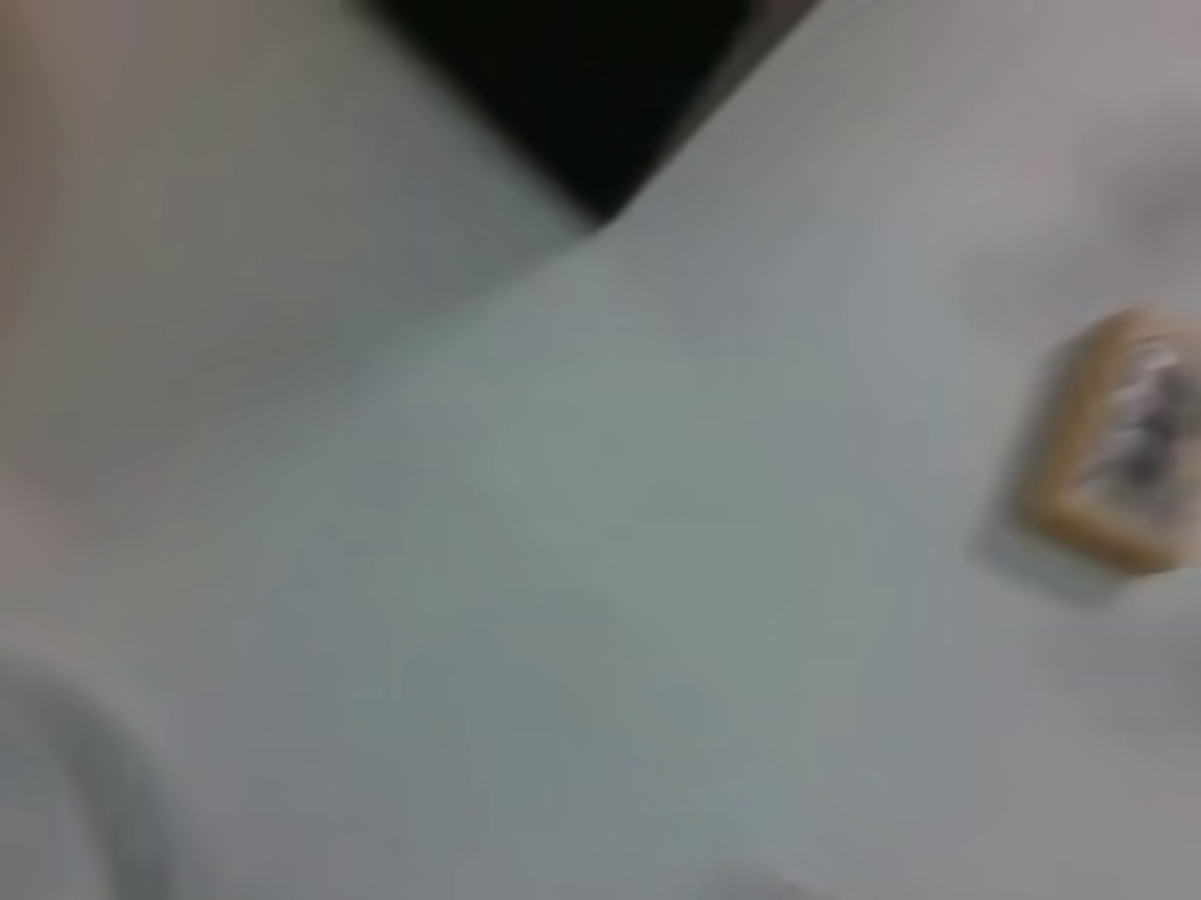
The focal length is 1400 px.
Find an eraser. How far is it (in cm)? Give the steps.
Pixel: (1130, 439)
Edges: (1114, 315), (1114, 572)
Apparent size = 572 - 315 = 257 px
Real size ≈ 3.9 cm
Depth = focal length * real size / apparent size = 1400 * 3.9 / 257 = 21.2 cm
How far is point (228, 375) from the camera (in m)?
0.200
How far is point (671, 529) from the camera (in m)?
0.207
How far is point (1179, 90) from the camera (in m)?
0.227
